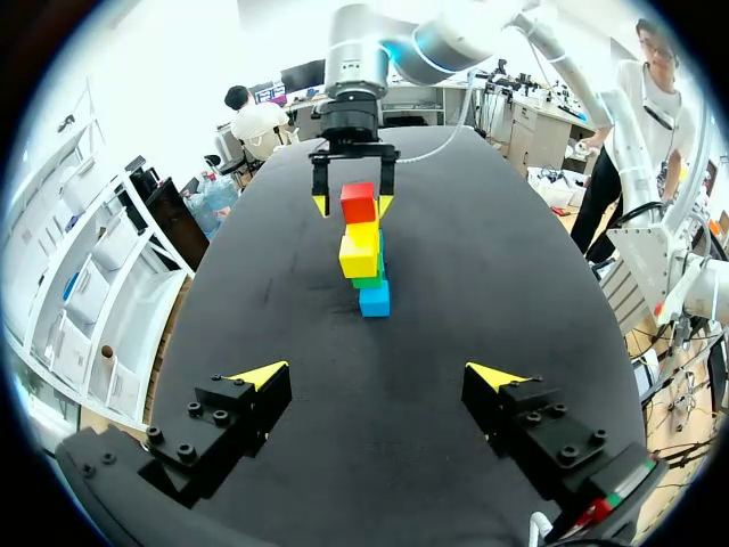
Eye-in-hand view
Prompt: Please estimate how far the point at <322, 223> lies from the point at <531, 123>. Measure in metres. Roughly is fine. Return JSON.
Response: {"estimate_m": 1.9}

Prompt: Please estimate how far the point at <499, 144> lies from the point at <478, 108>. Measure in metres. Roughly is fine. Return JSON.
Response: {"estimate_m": 0.5}

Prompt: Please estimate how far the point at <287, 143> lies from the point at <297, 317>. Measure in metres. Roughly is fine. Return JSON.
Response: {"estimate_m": 2.1}

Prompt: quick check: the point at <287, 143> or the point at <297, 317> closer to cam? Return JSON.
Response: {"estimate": "point at <297, 317>"}

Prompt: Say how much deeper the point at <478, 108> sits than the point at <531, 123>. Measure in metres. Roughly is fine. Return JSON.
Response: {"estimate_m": 0.7}

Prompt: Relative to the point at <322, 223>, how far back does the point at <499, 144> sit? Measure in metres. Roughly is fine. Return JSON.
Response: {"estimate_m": 1.7}

